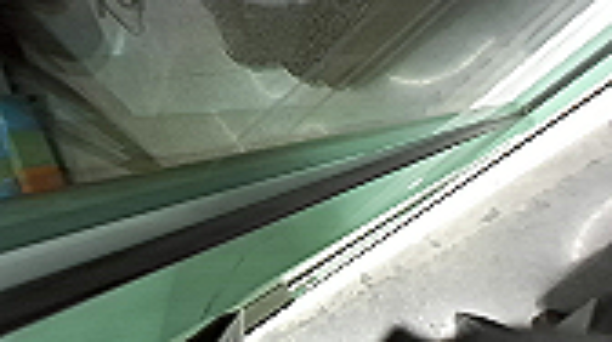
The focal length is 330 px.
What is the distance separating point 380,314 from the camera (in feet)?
3.893

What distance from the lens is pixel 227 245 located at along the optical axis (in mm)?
155

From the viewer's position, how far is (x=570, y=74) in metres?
0.641

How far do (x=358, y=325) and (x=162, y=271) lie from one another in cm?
128.5

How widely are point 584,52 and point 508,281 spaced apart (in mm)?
592

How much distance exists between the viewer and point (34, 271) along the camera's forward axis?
10.7 centimetres

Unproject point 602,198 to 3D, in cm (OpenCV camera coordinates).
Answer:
(67.9, 6.3, 74.8)

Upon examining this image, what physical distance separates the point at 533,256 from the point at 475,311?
0.213 meters

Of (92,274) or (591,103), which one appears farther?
(591,103)

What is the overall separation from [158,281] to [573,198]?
0.950 m

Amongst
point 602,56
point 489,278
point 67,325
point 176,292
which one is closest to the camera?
point 67,325

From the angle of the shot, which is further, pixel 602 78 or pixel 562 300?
pixel 562 300

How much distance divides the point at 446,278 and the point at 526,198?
13.19 inches

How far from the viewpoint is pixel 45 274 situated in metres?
0.109

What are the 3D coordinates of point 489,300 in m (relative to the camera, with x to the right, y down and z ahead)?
(0.523, 0.368, 0.930)

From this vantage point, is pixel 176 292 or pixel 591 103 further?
pixel 591 103

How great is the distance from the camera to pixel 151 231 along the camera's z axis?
0.465 feet

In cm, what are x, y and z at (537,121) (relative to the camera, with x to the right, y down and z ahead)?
(46.8, -9.9, 66.2)

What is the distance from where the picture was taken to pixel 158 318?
0.152m

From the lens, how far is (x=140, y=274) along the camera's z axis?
0.414 feet

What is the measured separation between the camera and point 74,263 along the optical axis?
11.6 cm

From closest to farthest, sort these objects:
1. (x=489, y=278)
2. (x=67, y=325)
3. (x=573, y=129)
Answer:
1. (x=67, y=325)
2. (x=573, y=129)
3. (x=489, y=278)

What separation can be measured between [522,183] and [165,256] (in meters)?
0.930
